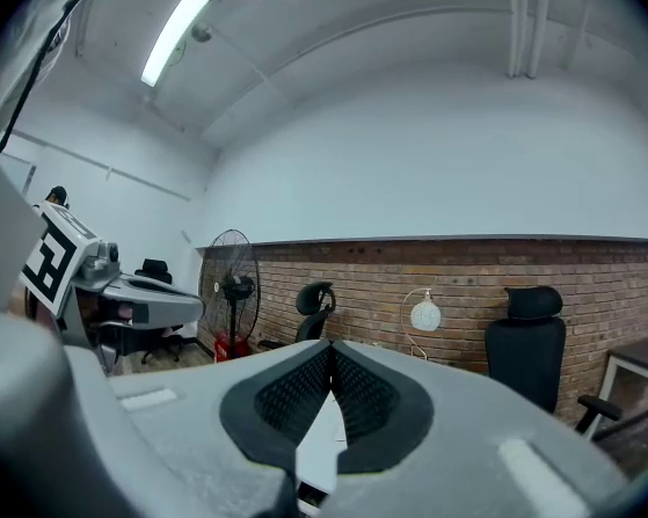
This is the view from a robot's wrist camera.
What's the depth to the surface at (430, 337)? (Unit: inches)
about 32.8 inches
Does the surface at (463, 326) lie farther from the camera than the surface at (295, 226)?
nope
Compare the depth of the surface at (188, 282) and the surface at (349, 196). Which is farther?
the surface at (188, 282)
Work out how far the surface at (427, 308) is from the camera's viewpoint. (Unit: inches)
about 26.1 inches
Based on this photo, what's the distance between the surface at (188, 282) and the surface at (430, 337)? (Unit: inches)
about 115.7 inches
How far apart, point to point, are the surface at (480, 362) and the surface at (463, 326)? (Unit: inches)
about 9.3 inches
